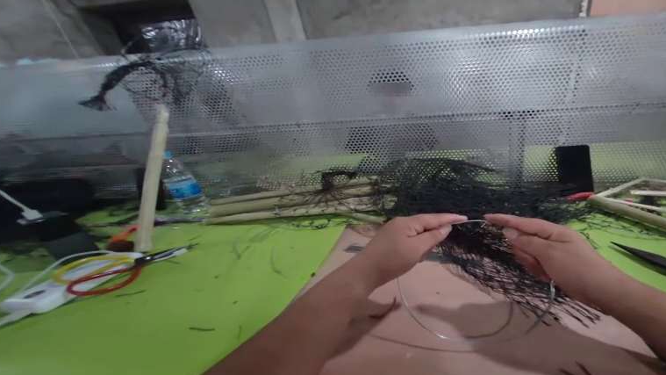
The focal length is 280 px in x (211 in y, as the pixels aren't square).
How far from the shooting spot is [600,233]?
0.39m

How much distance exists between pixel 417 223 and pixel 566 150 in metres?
0.55

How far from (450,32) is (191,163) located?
2.00 meters

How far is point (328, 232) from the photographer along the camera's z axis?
0.63 meters

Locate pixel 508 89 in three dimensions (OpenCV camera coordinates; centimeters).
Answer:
(110.9, -84.3, 152.1)

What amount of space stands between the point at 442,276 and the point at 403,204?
0.26 m

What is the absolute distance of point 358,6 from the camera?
198.9 centimetres

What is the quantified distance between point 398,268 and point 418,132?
143.5 centimetres

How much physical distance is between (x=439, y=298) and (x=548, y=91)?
6.416 ft

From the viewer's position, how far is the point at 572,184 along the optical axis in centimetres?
53.9

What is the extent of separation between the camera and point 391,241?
0.29 metres

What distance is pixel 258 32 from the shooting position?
2.02 m

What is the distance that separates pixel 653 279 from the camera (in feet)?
0.92

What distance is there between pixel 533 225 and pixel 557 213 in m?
0.30

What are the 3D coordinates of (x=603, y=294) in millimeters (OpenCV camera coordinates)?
(246, 135, 196)

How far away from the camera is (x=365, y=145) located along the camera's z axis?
63.18 inches

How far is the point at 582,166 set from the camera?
53.2cm

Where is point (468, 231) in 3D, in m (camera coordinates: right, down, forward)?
(0.264, 0.118, 0.500)
